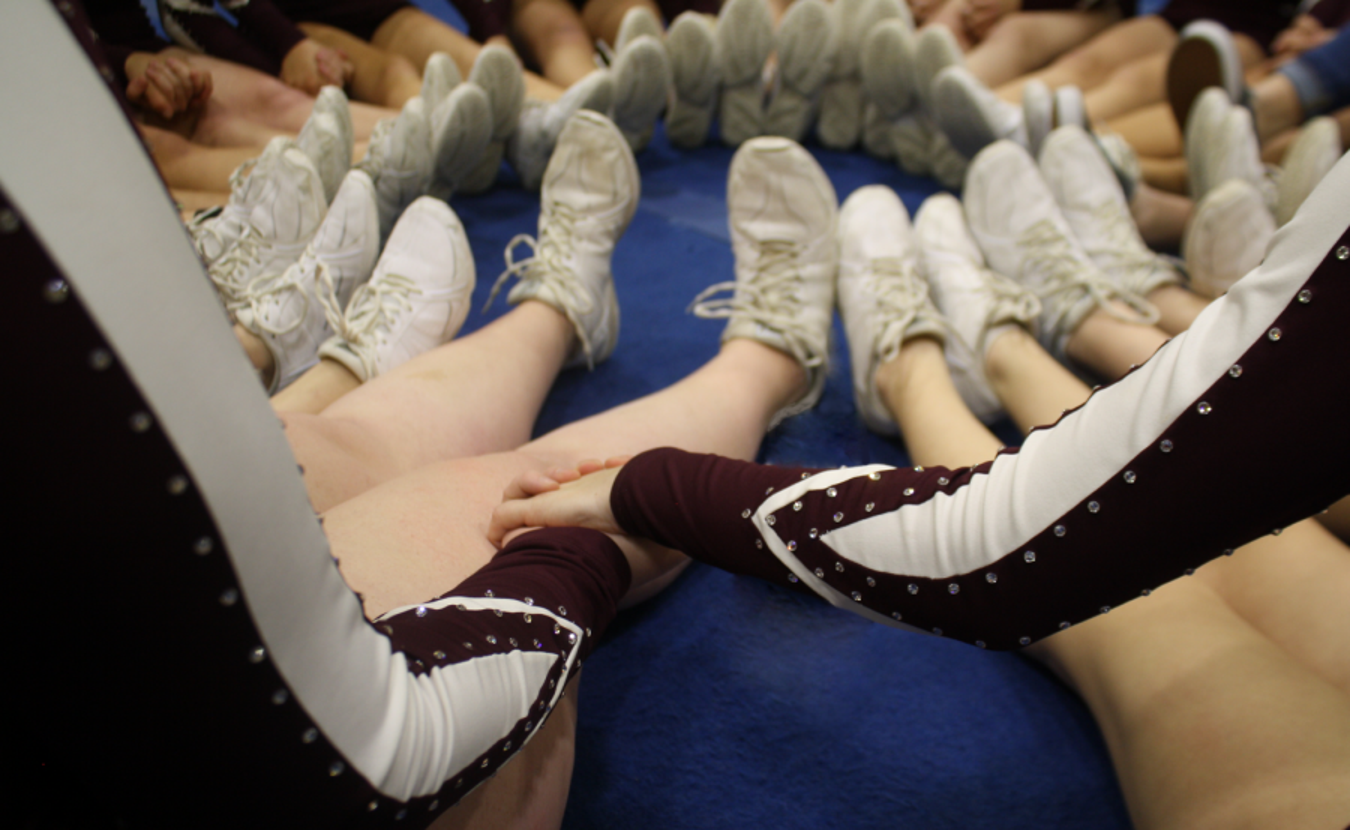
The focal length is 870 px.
1. Does the gap between the lens and the white athletic sneaker at <780, 257> exceed 50 cm?
Yes
2. Depth-wise, the spot at pixel <108, 206> or the spot at pixel <1265, 305>: which comes first?
Looks like the spot at pixel <108, 206>.
3. which is deeper the spot at pixel <1338, 369> or the spot at pixel <1145, 635>
That's the spot at pixel <1145, 635>.
4. If you measured straight from the white athletic sneaker at <780, 257> to the spot at pixel <108, 206> with a ruler, what would you get? I need it in cm.
They're about 57.5 cm apart.
5. How much is the distance from the spot at pixel <1338, 369> to the spot at pixel <1265, 305>? I need it in cm.
Approximately 3.4 cm.
